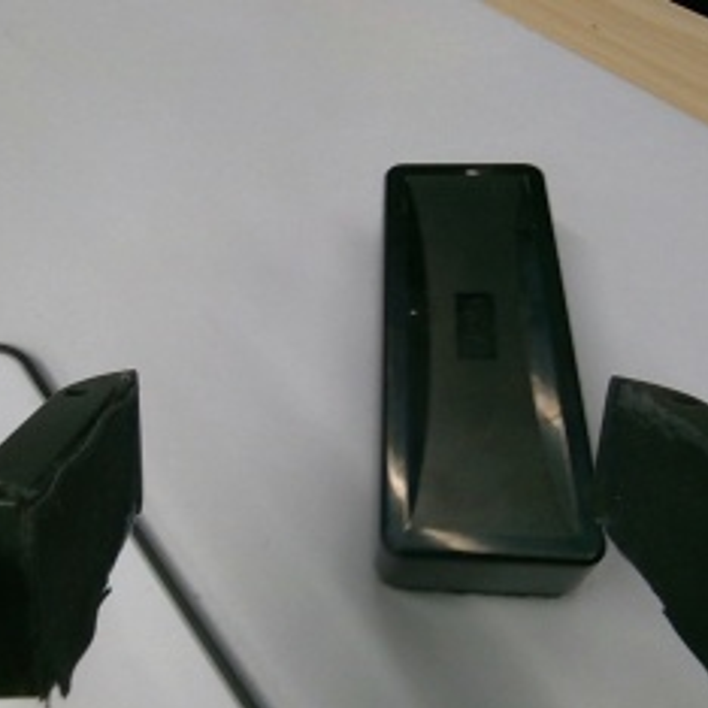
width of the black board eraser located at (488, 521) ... 0.048 metres.
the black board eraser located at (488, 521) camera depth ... 0.147 metres.
